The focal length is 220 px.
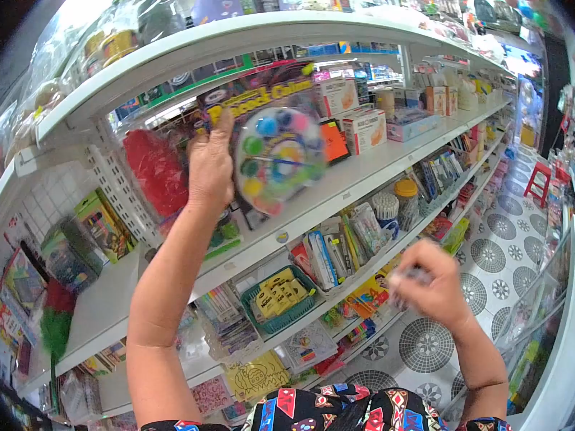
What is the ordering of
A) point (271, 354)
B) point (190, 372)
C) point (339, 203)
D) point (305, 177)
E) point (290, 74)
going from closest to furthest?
1. point (290, 74)
2. point (305, 177)
3. point (339, 203)
4. point (190, 372)
5. point (271, 354)

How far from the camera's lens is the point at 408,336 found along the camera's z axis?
109.4 cm

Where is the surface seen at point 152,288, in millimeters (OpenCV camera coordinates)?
(-160, 83, 214)

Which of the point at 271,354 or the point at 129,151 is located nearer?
the point at 129,151

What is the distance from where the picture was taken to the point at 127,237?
0.491 meters

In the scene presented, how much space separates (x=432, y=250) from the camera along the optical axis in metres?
0.209

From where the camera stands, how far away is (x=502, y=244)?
4.517 feet

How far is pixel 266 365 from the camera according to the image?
0.766m

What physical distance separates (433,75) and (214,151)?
1.101 m

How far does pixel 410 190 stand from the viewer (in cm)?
69.2

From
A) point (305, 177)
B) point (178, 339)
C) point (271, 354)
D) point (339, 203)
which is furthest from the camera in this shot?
point (271, 354)

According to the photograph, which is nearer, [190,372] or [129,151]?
[129,151]

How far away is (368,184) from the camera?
466 mm

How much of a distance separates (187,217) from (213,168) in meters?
0.060

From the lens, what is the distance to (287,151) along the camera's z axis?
0.317 meters

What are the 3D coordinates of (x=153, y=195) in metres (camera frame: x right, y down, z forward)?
(-0.328, -0.054, 0.467)

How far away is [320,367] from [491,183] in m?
2.666

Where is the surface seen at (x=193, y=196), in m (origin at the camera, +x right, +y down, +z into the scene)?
(-0.103, -0.022, 0.227)

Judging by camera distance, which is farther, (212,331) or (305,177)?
(212,331)

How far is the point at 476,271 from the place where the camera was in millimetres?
1263

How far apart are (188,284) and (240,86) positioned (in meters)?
0.252

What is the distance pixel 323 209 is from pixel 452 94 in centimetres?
100.8

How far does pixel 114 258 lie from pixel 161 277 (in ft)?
1.390
